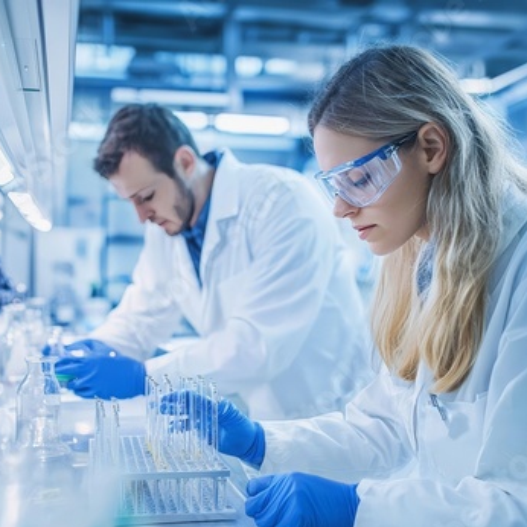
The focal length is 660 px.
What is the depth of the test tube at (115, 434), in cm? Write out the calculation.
Opposite edges: (116, 398), (115, 463)
Physical size ~ 13.6 cm
Size in the image = sqrt((116 - 115)**2 + (463 - 398)**2) = 65 px
Depth = focal length * physical size / size in the image = 660 * 13.6 / 65 = 138.1 cm
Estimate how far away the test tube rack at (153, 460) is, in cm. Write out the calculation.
Opposite edges: (162, 377), (162, 523)
Physical size ~ 28.6 cm
Size in the image = 523 - 377 = 146 px
Depth = focal length * physical size / size in the image = 660 * 28.6 / 146 = 129.3 cm
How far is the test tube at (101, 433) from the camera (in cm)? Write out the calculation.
Opposite edges: (98, 398), (102, 467)
Physical size ~ 14.8 cm
Size in the image = sqrt((102 - 98)**2 + (467 - 398)**2) = 69 px
Depth = focal length * physical size / size in the image = 660 * 14.8 / 69 = 141.6 cm
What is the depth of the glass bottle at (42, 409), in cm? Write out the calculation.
Opposite edges: (29, 358), (44, 459)
Physical size ~ 28.4 cm
Size in the image = sqrt((44 - 29)**2 + (459 - 358)**2) = 102 px
Depth = focal length * physical size / size in the image = 660 * 28.4 / 102 = 183.8 cm
